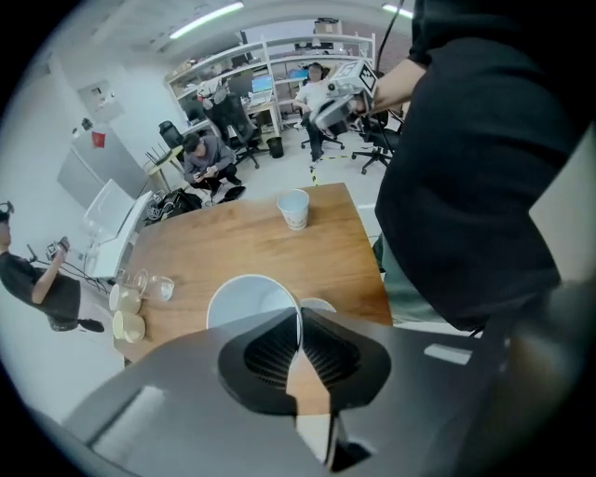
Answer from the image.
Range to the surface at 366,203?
Measured from the camera, the surface at 366,203 is 138.5 cm away.
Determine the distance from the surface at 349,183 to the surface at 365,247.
The distance from the surface at 349,183 to the surface at 365,247 is 145.2 cm.
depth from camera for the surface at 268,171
Looking through the camera, the surface at 268,171 is about 188.6 cm away.
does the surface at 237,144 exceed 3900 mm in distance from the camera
No
